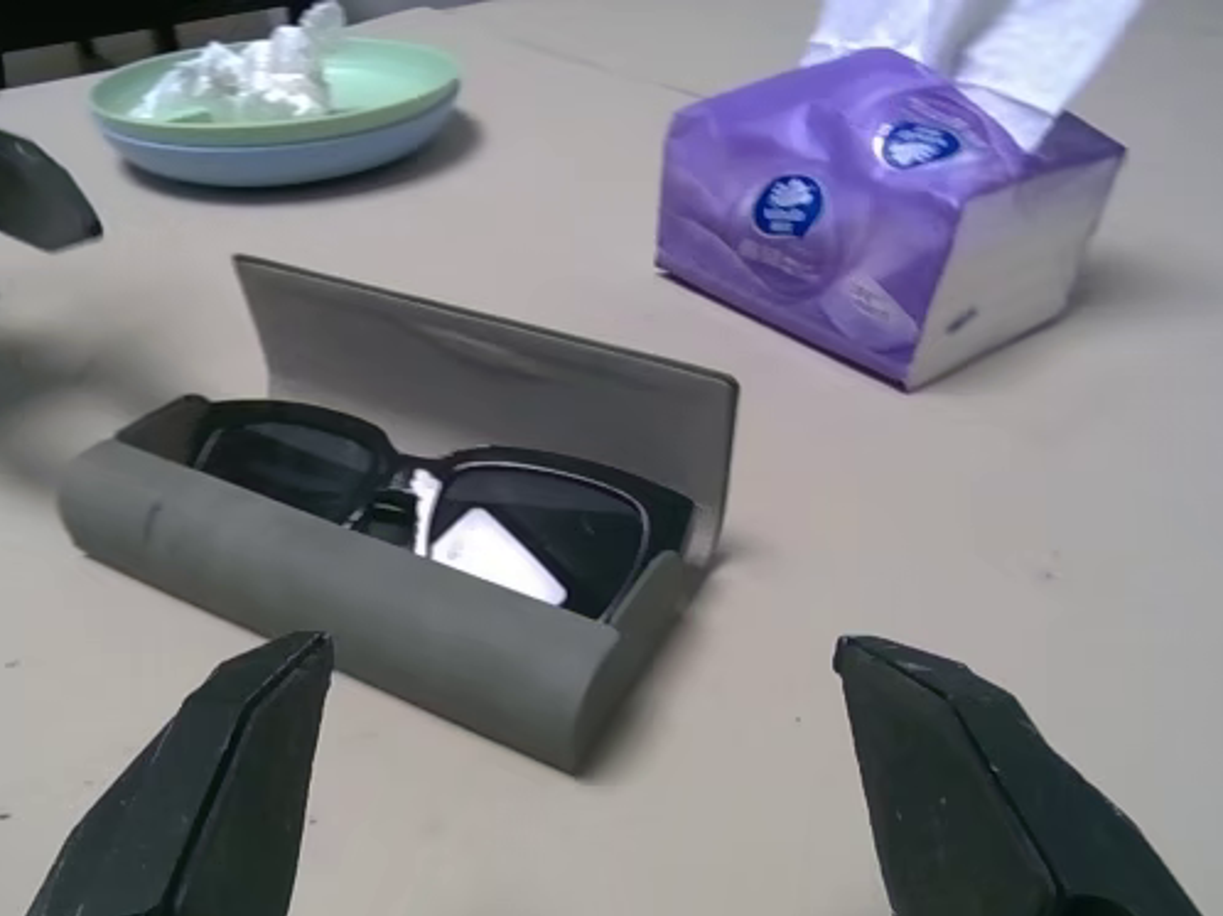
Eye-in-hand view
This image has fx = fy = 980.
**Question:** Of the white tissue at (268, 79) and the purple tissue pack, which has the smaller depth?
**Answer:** The purple tissue pack.

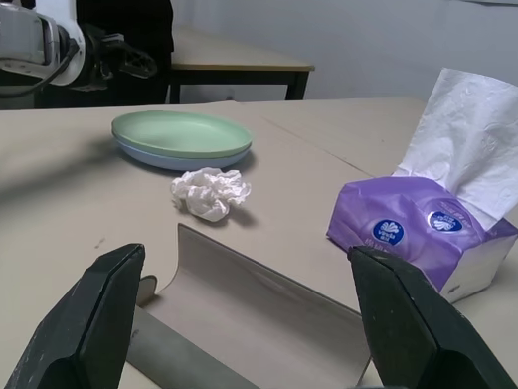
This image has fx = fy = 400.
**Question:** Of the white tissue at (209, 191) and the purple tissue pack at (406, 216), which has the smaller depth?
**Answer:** The purple tissue pack.

